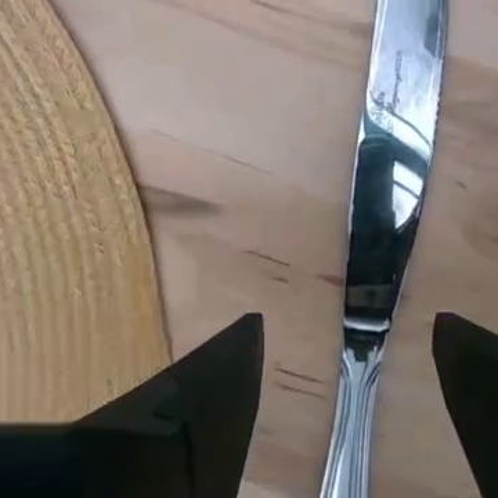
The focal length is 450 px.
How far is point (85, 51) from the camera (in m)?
0.123
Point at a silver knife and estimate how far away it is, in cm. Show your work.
Position in the image: (400, 116)
Edges: (349, 244), (409, 252)
Apparent size = sqrt((409 - 349)**2 + (252 - 244)**2) = 61 px
Actual size ~ 1.6 cm
Distance from the camera = focal length * actual size / apparent size = 450 * 1.6 / 61 = 11.8 cm
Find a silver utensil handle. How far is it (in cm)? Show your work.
Position in the image: (347, 471)
Edges: (334, 416), (373, 420)
Apparent size = sqrt((373 - 334)**2 + (420 - 416)**2) = 39 px
Actual size ~ 1.1 cm
Distance from the camera = focal length * actual size / apparent size = 450 * 1.1 / 39 = 12.7 cm
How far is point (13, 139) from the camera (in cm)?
12.7
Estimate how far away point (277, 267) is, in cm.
12.7
